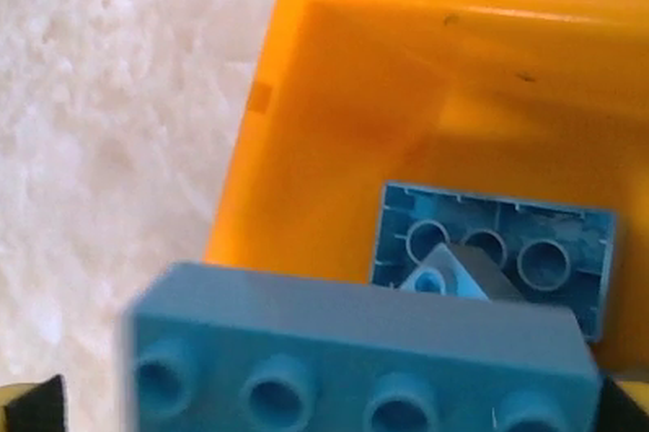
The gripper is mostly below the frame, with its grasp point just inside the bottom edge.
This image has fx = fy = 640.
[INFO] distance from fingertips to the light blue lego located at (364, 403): 12 millimetres.
